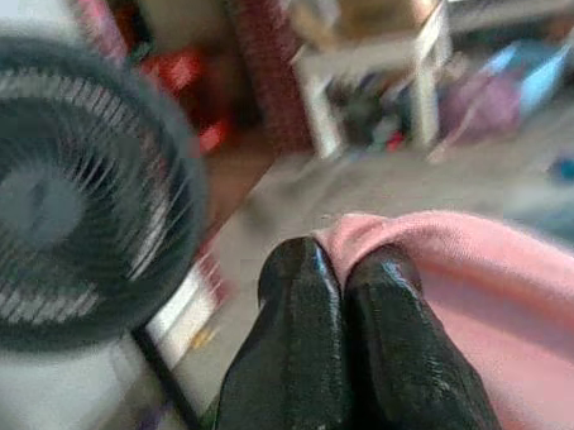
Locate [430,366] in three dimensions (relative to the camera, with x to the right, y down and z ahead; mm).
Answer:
(17, 18, 60)

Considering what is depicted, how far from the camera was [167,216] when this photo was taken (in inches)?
18.14

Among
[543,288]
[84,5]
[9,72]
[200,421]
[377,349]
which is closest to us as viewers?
[377,349]

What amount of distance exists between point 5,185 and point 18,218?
0.088ft

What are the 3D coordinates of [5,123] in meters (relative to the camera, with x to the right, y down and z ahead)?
(-0.216, -0.070, 0.397)

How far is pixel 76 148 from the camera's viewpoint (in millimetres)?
419

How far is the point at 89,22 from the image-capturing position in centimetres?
98.8

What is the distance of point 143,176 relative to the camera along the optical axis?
450 millimetres

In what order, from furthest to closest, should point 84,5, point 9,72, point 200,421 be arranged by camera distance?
1. point 84,5
2. point 200,421
3. point 9,72

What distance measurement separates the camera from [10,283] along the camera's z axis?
0.40 meters

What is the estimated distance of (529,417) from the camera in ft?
0.25

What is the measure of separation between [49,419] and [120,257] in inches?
23.84

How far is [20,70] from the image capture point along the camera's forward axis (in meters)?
0.40

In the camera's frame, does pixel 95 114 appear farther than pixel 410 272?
Yes

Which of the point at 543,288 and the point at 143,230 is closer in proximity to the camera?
the point at 543,288

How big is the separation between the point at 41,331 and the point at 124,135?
6.80 inches

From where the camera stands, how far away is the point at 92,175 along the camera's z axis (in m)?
0.43

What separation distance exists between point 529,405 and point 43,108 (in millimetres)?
418

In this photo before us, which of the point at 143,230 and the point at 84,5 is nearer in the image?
the point at 143,230

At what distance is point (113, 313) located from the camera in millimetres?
438

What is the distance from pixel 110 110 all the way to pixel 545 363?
0.41 meters

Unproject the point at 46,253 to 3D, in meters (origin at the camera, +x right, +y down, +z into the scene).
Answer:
(-0.196, 0.032, 0.416)
